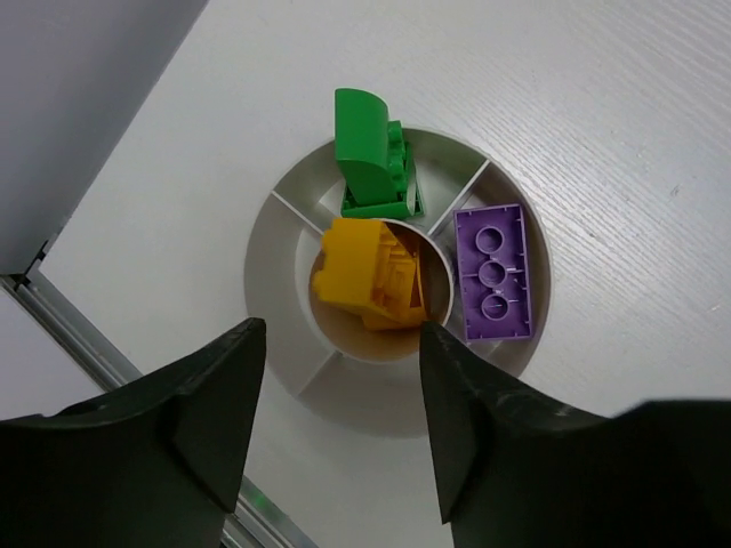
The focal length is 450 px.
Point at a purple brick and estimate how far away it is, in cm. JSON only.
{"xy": [491, 233], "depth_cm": 21.3}
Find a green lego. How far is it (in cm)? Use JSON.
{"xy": [374, 159], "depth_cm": 16.9}
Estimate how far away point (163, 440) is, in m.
0.074
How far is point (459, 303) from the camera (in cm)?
22.1
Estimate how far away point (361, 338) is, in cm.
20.4
